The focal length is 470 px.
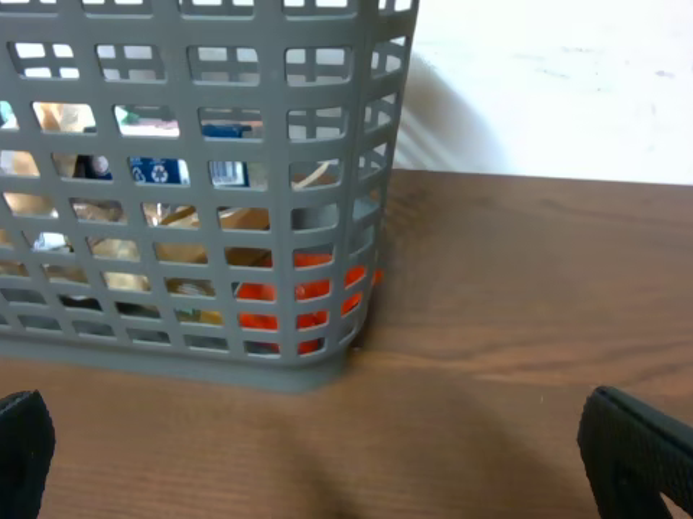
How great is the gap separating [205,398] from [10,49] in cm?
21.8

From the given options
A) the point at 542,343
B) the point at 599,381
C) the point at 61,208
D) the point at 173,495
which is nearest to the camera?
the point at 61,208

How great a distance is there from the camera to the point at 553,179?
59.5 centimetres

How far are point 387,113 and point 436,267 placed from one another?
237mm

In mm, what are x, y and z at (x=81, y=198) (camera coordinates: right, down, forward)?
(-124, -29, 215)

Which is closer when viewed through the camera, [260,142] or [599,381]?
[260,142]

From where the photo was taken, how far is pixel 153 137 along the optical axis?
0.19 meters

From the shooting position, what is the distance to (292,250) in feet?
0.73

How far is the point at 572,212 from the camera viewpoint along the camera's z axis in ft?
1.71

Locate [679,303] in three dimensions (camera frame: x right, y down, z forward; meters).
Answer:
(0.277, 0.037, 0.393)

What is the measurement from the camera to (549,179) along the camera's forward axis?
0.59m

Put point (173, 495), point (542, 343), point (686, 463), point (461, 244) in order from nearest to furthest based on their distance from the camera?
point (686, 463) < point (173, 495) < point (542, 343) < point (461, 244)

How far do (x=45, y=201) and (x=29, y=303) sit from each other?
8.1cm

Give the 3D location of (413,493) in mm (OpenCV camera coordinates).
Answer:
(36, 128, 255)

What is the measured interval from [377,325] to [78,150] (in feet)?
0.79

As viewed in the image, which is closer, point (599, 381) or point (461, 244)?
point (599, 381)

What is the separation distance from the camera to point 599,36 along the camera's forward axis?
0.51 meters

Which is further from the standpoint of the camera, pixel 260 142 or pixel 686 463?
pixel 260 142

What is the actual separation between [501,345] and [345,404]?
0.421 ft

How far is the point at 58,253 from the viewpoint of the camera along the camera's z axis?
0.24m

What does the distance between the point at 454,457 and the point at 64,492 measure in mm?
218

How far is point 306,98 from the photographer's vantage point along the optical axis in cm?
17.8

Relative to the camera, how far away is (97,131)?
0.19 meters
